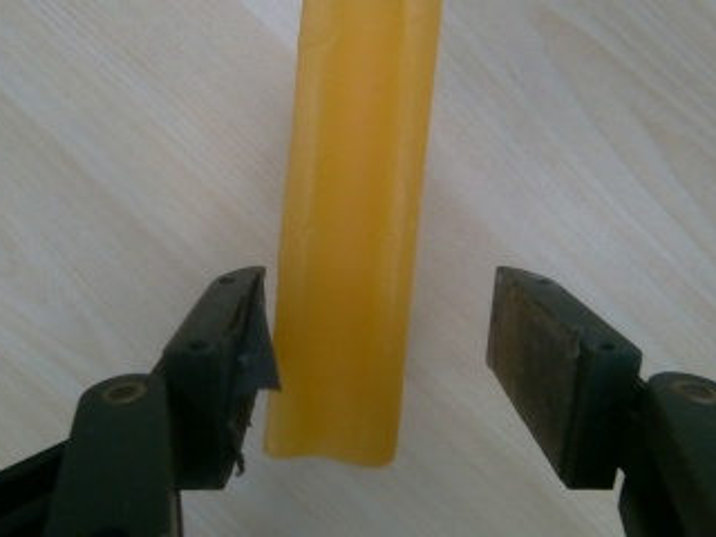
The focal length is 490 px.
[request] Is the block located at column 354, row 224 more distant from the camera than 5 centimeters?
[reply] Yes.
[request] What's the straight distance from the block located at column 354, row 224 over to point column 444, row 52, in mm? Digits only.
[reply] 97
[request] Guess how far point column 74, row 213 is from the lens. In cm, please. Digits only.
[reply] 17.0
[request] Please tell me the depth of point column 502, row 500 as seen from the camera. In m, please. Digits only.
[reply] 0.177
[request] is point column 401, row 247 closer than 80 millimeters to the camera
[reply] No.
